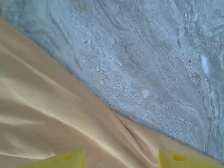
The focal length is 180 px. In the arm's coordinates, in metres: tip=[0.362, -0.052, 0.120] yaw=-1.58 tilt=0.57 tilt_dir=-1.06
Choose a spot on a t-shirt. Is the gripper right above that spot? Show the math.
T-shirt: at (31, 115)
Going straight down, the gripper lands at: (73, 111)
Offset right in the image ≈ -0.040 m
Offset up in the image ≈ 0.002 m
Image right, in the arm's axes = (cos(yaw), sin(yaw)) = (cos(-1.58), sin(-1.58)) = (-0.009, -1.000)
Image up, in the arm's axes = (-sin(yaw), cos(yaw)) = (1.000, -0.009)
Move = offset right * image right + offset up * image up = -0.040 * (-0.009, -1.000) + 0.002 * (1.000, -0.009) = (0.002, 0.040) m
Target = tip + move = (0.362, -0.052) + (0.002, 0.040) = (0.364, -0.012) m
Length of the move = sqrt(0.002^2 + 0.040^2) = 0.040 m
Lined up (within 0.02 m)? 0.040 >= 0.02, so no
